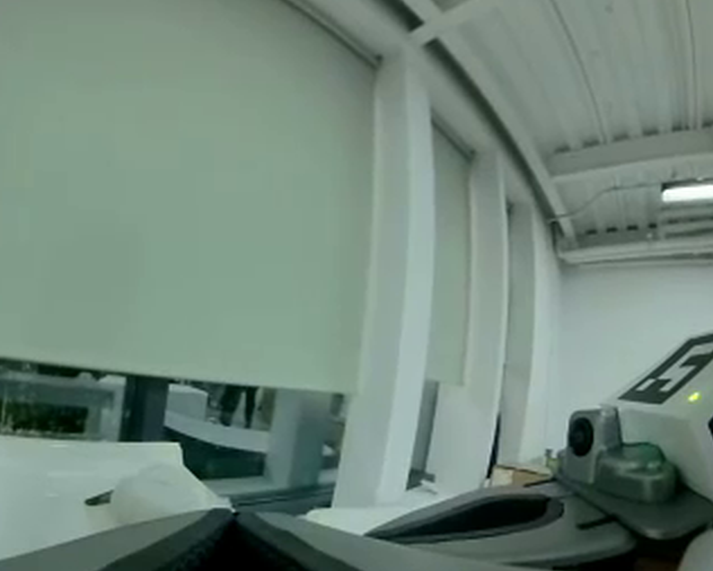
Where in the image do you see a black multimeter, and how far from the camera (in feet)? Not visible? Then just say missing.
missing

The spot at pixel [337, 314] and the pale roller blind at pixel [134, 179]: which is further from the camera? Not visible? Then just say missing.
The spot at pixel [337, 314].

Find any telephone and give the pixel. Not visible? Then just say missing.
missing

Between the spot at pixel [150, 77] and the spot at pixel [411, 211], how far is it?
3.4 feet.

